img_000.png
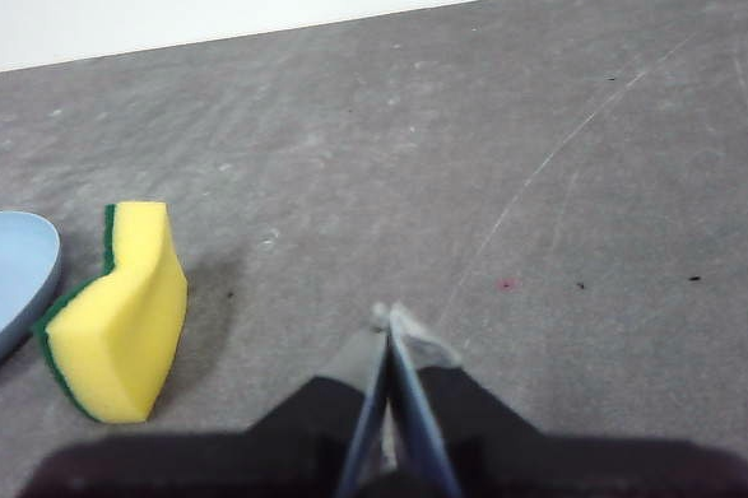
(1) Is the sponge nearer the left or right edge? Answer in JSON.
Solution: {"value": "left"}
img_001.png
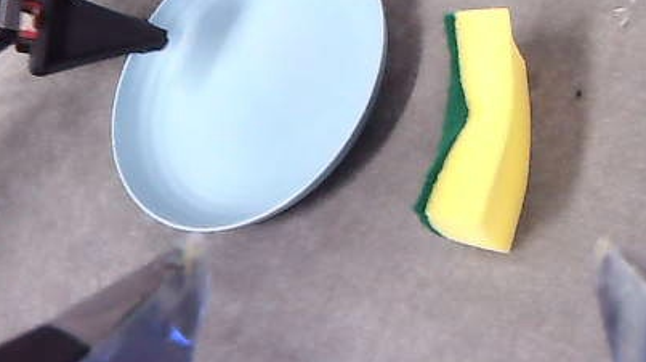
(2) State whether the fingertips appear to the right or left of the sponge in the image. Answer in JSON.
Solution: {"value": "left"}
